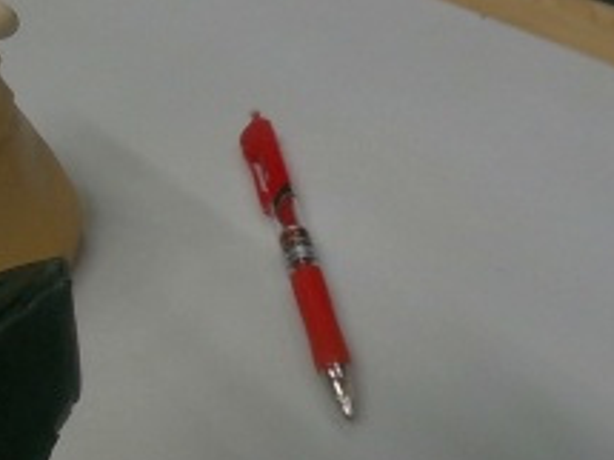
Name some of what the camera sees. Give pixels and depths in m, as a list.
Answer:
- red pen (295, 261): 0.217 m

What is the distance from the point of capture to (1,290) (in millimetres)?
75

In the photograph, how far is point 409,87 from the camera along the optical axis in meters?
0.301

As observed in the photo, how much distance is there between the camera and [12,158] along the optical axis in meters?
0.187

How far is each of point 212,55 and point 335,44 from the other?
6.4cm

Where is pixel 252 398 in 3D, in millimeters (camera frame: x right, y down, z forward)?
(-17, 52, 191)

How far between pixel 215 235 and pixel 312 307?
0.184 feet

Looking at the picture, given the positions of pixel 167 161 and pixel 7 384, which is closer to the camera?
pixel 7 384

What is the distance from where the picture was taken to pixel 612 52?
0.355 meters

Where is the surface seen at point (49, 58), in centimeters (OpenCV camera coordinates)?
(-13.4, -8.9, 32.7)

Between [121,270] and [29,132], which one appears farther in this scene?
[121,270]

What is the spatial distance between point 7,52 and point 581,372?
315mm

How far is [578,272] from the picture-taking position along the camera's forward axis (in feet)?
0.727

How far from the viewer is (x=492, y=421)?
18.4 centimetres

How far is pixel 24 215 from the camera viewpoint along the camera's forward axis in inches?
7.63

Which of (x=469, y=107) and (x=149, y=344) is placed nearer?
(x=149, y=344)

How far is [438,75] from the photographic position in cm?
30.8
